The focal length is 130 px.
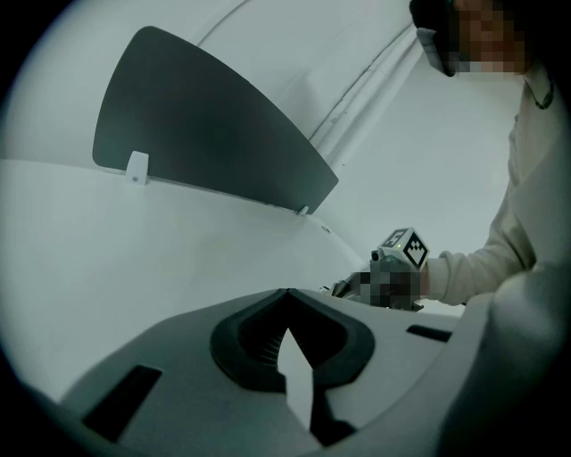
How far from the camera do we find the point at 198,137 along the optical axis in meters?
0.204

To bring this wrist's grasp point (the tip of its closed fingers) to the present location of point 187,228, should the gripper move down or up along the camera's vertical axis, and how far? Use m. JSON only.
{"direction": "up", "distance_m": 0.049}

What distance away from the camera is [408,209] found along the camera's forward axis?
63.0 cm

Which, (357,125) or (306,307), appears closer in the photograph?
(306,307)

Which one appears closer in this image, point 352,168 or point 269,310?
point 269,310

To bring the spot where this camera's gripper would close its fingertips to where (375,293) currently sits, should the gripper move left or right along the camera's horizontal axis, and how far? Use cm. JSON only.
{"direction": "right", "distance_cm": 13.8}

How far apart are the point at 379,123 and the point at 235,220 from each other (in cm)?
100.8

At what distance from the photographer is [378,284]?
192mm

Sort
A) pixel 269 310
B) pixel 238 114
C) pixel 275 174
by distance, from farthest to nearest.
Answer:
pixel 275 174
pixel 238 114
pixel 269 310

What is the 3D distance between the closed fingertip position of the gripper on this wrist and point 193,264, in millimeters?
146

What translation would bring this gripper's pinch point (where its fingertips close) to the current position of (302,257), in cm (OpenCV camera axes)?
(4.0, 3.3, 25.8)

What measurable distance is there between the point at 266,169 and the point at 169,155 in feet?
0.788

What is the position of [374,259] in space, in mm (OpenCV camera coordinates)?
(189, 70, 254)

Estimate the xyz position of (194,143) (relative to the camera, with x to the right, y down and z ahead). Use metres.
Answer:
(-0.176, -0.161, 0.207)

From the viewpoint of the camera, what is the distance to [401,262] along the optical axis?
20.2cm

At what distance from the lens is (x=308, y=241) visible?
0.475 m

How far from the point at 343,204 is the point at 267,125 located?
674 mm

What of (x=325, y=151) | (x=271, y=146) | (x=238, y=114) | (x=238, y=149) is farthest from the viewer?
(x=325, y=151)

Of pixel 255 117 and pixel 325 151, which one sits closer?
pixel 255 117

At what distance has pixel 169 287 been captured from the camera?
11.9 centimetres

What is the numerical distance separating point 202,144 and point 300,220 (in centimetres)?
46.9

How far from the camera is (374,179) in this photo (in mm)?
699

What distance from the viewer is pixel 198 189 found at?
0.287 m

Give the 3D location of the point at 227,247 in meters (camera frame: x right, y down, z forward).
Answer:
(-0.104, 0.038, 0.226)

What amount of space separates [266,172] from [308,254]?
27.3 centimetres

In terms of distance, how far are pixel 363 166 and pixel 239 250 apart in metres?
0.839

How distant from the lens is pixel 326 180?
1.955 ft
